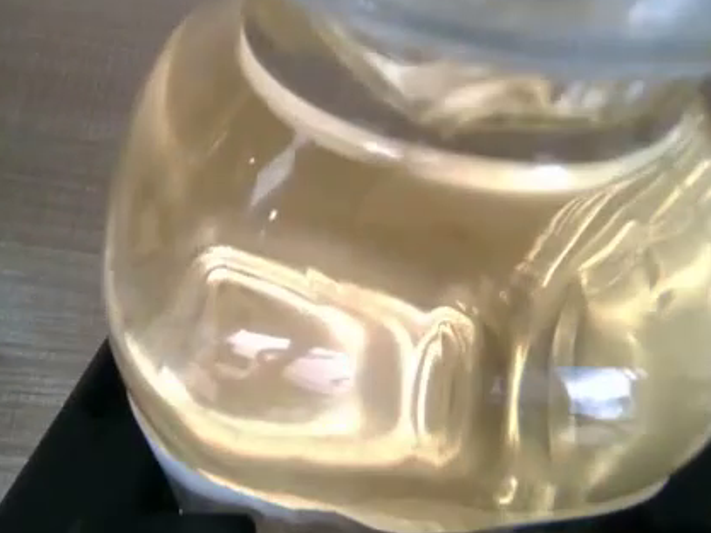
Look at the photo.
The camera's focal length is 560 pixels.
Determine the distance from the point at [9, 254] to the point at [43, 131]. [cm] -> 5.6 cm
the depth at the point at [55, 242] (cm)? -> 18.8 cm
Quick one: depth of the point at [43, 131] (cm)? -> 20.8 cm
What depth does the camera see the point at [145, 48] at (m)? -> 0.238 m
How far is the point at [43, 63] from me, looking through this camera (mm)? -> 222 mm
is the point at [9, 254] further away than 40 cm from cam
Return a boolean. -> False
